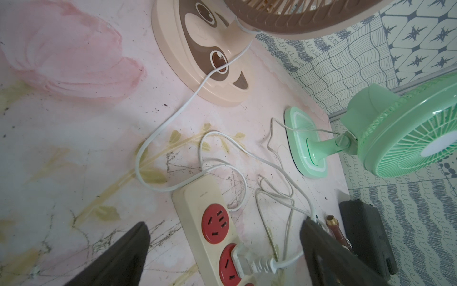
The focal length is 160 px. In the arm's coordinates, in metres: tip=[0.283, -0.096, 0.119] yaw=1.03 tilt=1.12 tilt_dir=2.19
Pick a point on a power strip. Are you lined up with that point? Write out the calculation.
Power strip: pixel (199, 203)
Going straight down, the gripper lands at: (161, 231)
Error right in the picture ≈ 0.025 m
Error up in the picture ≈ 0.025 m
Picture right, in the arm's axes = (cos(yaw), sin(yaw)) = (cos(1.03), sin(1.03)) = (0.515, 0.857)
Picture up, in the arm's axes = (-sin(yaw), cos(yaw)) = (-0.857, 0.515)
Move = error right × picture right + error up × picture up = 0.025 × (0.515, 0.857) + 0.025 × (-0.857, 0.515) = (-0.009, 0.034) m
Target = tip + move = (0.283, -0.096) + (-0.009, 0.034) = (0.274, -0.062) m
Distance to move = √((-0.009)² + 0.034²) = 0.035 m
Lined up (within 0.02 m)? 0.035 ≥ 0.02, so no
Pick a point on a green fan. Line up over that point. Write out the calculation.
Green fan: pixel (400, 135)
Going straight down, the gripper lands at: (161, 231)
Error right in the picture ≈ 0.297 m
Error up in the picture ≈ 0.128 m
Picture right, in the arm's axes = (cos(yaw), sin(yaw)) = (cos(1.03), sin(1.03)) = (0.515, 0.857)
Picture up, in the arm's axes = (-sin(yaw), cos(yaw)) = (-0.857, 0.515)
Move = error right × picture right + error up × picture up = 0.297 × (0.515, 0.857) + 0.128 × (-0.857, 0.515) = (0.043, 0.320) m
Target = tip + move = (0.283, -0.096) + (0.043, 0.320) = (0.326, 0.224) m
Distance to move = √(0.043² + 0.320²) = 0.323 m
Lined up already (within 0.02 m)? 0.323 ≥ 0.02, so no
